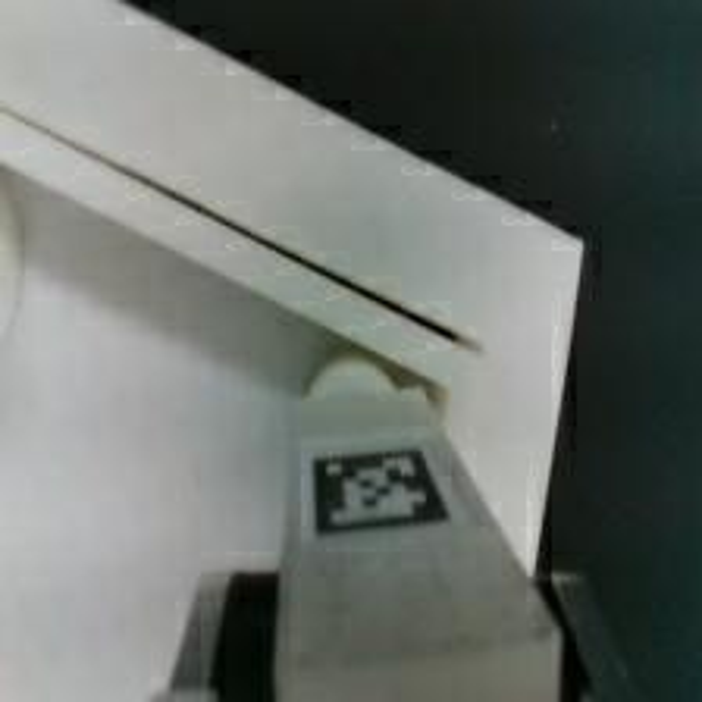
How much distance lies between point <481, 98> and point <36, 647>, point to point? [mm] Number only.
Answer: 160
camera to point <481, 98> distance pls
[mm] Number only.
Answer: 146
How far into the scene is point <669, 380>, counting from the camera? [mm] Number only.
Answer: 150
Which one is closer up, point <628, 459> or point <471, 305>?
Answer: point <471, 305>
